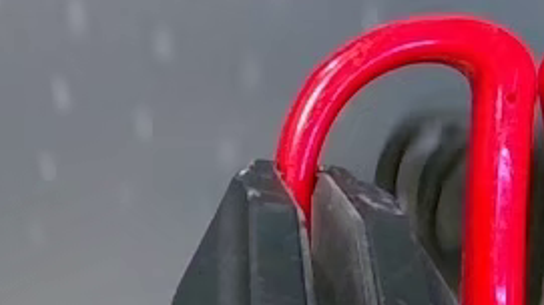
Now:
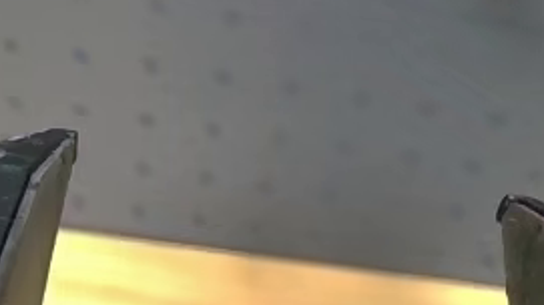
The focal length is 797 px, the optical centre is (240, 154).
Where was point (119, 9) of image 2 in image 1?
out of view
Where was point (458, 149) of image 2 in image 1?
out of view
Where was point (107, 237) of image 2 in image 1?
out of view
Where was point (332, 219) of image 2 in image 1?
out of view
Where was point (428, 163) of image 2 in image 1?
out of view
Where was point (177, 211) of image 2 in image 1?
out of view
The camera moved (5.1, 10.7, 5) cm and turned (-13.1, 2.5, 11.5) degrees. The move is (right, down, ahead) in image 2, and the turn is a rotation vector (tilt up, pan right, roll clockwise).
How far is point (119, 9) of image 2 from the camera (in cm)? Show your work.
In image 1: out of view, so can't triangulate
Depth by eye: about 25.3 cm
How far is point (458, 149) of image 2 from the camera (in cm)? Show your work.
In image 1: out of view, so can't triangulate
Depth by eye: about 28.6 cm
